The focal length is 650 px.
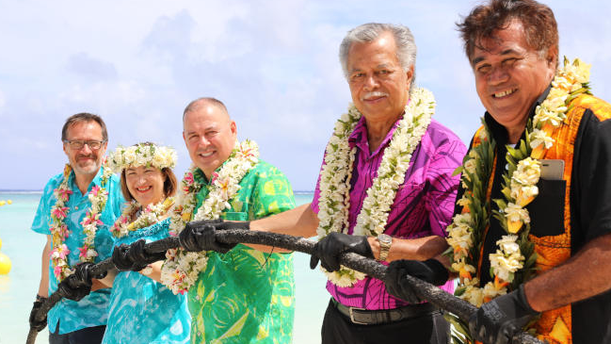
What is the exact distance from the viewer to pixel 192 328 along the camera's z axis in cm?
386

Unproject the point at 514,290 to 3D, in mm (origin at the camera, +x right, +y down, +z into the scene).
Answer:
(658, 373, 2057)

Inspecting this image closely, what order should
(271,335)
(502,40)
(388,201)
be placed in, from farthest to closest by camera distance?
(271,335) → (388,201) → (502,40)

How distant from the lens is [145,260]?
13.2 ft

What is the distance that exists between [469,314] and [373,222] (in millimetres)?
814

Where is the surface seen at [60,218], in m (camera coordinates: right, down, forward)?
(-1.98, 0.37, 5.28)

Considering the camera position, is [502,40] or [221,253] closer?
[502,40]

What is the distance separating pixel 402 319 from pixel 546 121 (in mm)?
1169

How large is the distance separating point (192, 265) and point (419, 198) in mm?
1581

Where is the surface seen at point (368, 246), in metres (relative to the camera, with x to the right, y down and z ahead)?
(0.26, 0.31, 2.74)

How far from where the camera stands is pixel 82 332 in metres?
4.76

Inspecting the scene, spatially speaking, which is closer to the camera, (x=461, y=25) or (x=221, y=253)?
(x=461, y=25)

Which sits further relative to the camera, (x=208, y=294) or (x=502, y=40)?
(x=208, y=294)

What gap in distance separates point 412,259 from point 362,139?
819 mm

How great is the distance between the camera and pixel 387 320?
2.89 m

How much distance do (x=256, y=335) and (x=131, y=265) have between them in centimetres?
100

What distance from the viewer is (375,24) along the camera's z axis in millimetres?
3052

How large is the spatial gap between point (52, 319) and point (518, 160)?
398 centimetres

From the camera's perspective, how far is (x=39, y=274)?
55.1 ft

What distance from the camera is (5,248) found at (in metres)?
22.6

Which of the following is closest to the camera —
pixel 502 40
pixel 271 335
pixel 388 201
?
pixel 502 40

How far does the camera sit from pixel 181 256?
3.94 metres

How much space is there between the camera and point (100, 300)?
4.84 meters
